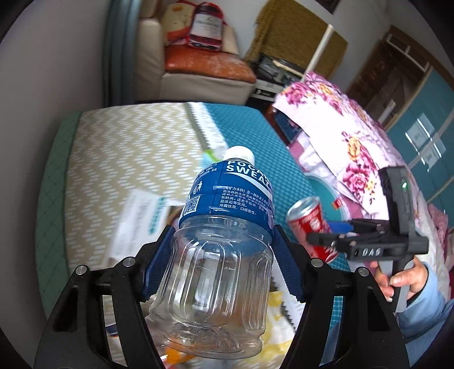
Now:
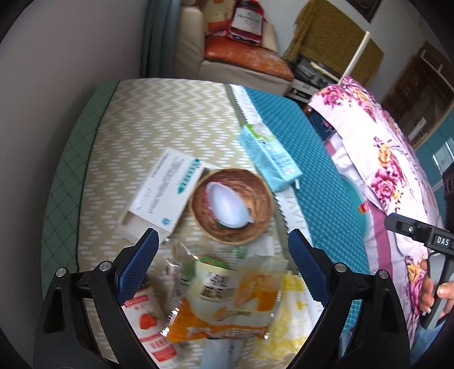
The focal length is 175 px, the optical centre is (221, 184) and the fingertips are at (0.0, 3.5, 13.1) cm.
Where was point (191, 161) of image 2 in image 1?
[157, 201]
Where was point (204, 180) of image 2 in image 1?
[171, 218]
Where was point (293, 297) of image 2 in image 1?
[270, 311]
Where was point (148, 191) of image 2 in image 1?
[124, 236]
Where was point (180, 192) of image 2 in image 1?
[152, 233]
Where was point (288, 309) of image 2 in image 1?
[268, 320]
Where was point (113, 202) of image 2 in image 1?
[94, 248]
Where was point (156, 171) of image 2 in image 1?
[127, 216]
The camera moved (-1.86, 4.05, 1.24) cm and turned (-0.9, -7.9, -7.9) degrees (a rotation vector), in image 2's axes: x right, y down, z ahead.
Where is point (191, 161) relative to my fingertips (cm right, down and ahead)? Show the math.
Same point in image 1: (157, 201)
Lens distortion: small
With the camera's turn undone = (157, 201) rotated by (0.9, 7.9, 7.9) degrees = (182, 191)
Parallax in y = 191 - 161 = 30 px
Pixels from centre = 191 - 184 = 7 px
Depth = (focal length × move down - pixels from centre × move ahead) / parallax = (175 × 4.05 - 7 × 1.24) / 30 = (708.75 - 8.68) / 30 = 700.07 / 30 = 23.3 cm
Right of the camera = (x - centre x) × depth / focal length = (191 - 221) × 23.3 / 175 = -4.0 cm
Down from the camera = (y - centre y) × depth / focal length = (161 - 184) × 23.3 / 175 = -3.1 cm
From the fingertips = (right, down, depth) - fingertips = (-4.0, -3.1, 23.3) - (0.0, 3.5, 13.1) = (-4.0, -6.6, 10.2) cm
Between the fingers? no
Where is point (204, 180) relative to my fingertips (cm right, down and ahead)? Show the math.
Same point in image 1: (171, 218)
Lens distortion: small
With the camera's turn undone = (171, 218) rotated by (0.9, 7.9, 7.9) degrees = (192, 209)
Parallax in y = 209 - 180 = 29 px
Pixels from centre = 209 - 184 = 25 px
Depth = (focal length × move down - pixels from centre × move ahead) / parallax = (175 × 4.05 - 25 × 1.24) / 29 = (708.75 - 31) / 29 = 677.75 / 29 = 23.4 cm
Right of the camera = (x - centre x) × depth / focal length = (204 - 221) × 23.4 / 175 = -2.3 cm
Down from the camera = (y - centre y) × depth / focal length = (180 - 184) × 23.4 / 175 = -0.5 cm
From the fingertips = (right, down, depth) - fingertips = (-2.3, -0.5, 23.4) - (0.0, 3.5, 13.1) = (-2.3, -4.0, 10.3) cm
Between the fingers? no
